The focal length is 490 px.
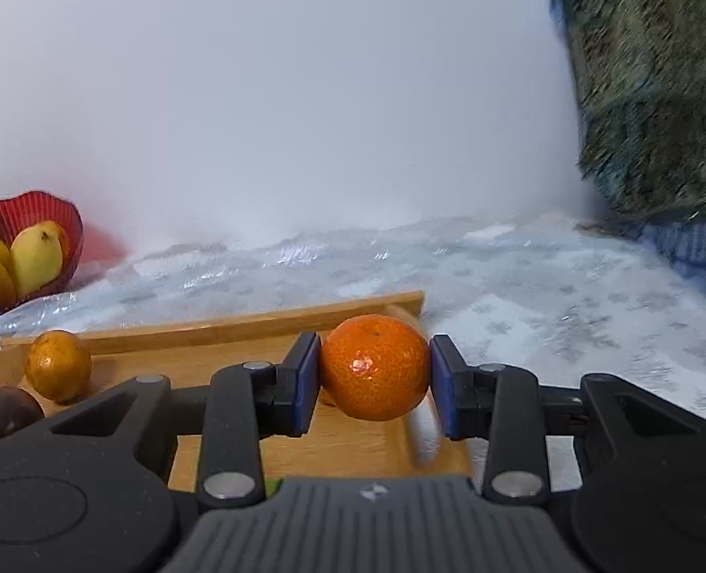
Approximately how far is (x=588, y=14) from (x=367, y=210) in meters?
0.418

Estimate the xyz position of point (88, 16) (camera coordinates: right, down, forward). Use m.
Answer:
(-0.392, -0.375, 0.561)

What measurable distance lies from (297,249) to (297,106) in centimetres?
20.3

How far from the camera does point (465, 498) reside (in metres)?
0.058

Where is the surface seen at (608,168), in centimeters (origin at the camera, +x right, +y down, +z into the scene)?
(30.0, -13.2, 51.0)

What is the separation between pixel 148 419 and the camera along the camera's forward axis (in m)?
0.079

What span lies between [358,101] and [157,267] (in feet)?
1.132

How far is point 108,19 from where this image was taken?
0.564 m

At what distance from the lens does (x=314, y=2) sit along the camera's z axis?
56.8cm

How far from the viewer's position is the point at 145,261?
637mm

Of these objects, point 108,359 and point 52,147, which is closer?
point 108,359

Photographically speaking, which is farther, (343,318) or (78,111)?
(78,111)

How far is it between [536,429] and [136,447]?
0.063m

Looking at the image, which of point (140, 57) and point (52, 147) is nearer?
point (140, 57)

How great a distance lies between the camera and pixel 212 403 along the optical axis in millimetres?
85

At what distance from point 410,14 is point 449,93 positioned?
4.73 inches

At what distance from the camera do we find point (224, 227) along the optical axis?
70.1 centimetres

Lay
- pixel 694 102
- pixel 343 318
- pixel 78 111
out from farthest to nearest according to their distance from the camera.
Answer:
pixel 78 111 > pixel 694 102 > pixel 343 318

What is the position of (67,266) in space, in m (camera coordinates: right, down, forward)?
(-0.366, -0.016, 0.559)

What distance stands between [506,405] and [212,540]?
5.5 centimetres

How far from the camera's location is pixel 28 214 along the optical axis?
2.021ft

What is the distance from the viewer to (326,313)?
0.368 metres

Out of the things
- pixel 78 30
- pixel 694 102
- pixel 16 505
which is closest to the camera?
pixel 16 505
